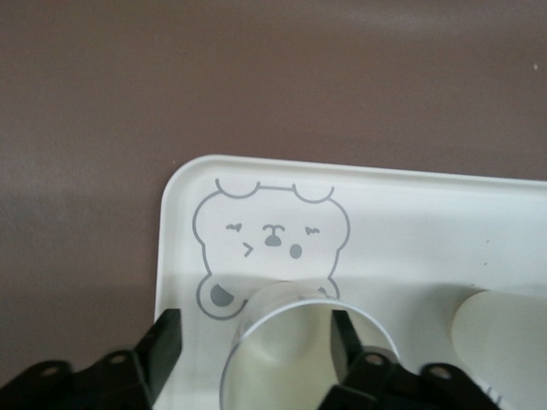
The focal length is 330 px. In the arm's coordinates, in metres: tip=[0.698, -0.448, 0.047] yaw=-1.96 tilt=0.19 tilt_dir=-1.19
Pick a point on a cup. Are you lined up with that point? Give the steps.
Cup: at (498, 328)
Going straight down, the gripper lands at: (252, 319)
Gap right in the picture ≈ 0.145 m
Gap up in the picture ≈ -0.012 m
Picture right, in the arm's axes = (cos(yaw), sin(yaw)) = (cos(-1.96), sin(-1.96)) = (-0.379, -0.925)
Picture up, in the arm's axes = (-sin(yaw), cos(yaw)) = (0.925, -0.379)
Move = gap right × picture right + gap up × picture up = 0.145 × (-0.379, -0.925) + (-0.012) × (0.925, -0.379) = (-0.066, -0.130) m
Goal = tip + move = (0.698, -0.448) + (-0.066, -0.130) = (0.632, -0.578) m
Distance to move = √((-0.066)² + (-0.130)²) = 0.146 m
Lined up (within 0.02 m)? 0.146 ≥ 0.02, so no
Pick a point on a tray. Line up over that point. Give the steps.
Tray: at (402, 243)
Going straight down, the gripper lands at: (252, 319)
Gap right in the picture ≈ 0.106 m
Gap up in the picture ≈ 0.038 m
Picture right, in the arm's axes = (cos(yaw), sin(yaw)) = (cos(-1.96), sin(-1.96)) = (-0.379, -0.925)
Picture up, in the arm's axes = (-sin(yaw), cos(yaw)) = (0.925, -0.379)
Move = gap right × picture right + gap up × picture up = 0.106 × (-0.379, -0.925) + 0.038 × (0.925, -0.379) = (-0.005, -0.112) m
Goal = tip + move = (0.698, -0.448) + (-0.005, -0.112) = (0.693, -0.560) m
Distance to move = √((-0.005)² + (-0.112)²) = 0.112 m
Lined up already (within 0.02 m)? 0.112 ≥ 0.02, so no
